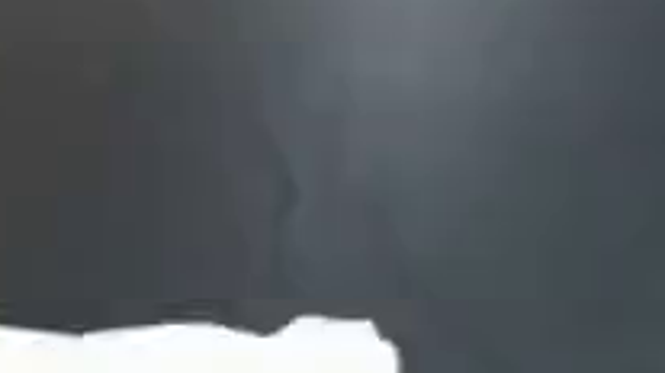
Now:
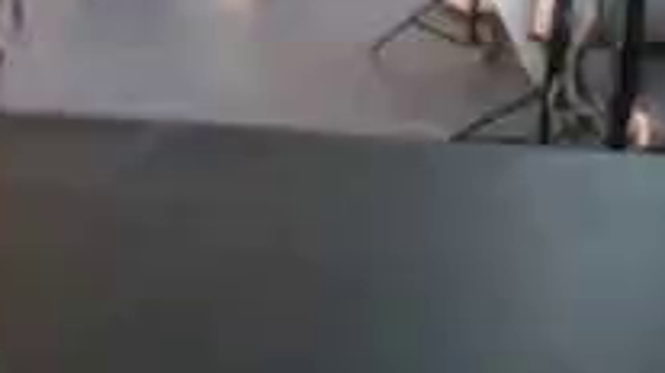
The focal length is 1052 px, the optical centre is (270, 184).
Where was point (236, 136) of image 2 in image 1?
out of view
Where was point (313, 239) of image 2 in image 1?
out of view
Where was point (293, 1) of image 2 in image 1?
out of view
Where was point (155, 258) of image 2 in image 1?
out of view
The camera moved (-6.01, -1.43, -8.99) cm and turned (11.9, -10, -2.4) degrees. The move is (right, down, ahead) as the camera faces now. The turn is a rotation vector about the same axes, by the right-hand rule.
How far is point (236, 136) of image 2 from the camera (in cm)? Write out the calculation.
Same point in image 1: out of view, so can't triangulate
Estimated depth ≈ 63.6 cm
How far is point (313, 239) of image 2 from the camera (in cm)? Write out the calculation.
Same point in image 1: out of view, so can't triangulate
Estimated depth ≈ 51.6 cm
